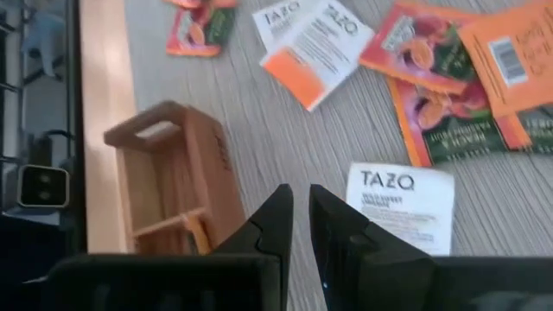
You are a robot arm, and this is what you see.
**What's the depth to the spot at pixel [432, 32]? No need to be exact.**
approx. 8 inches

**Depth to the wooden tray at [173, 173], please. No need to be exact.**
approx. 10 inches

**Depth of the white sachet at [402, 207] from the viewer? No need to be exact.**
approx. 7 inches

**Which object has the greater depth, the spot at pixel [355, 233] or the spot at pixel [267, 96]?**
the spot at pixel [267, 96]

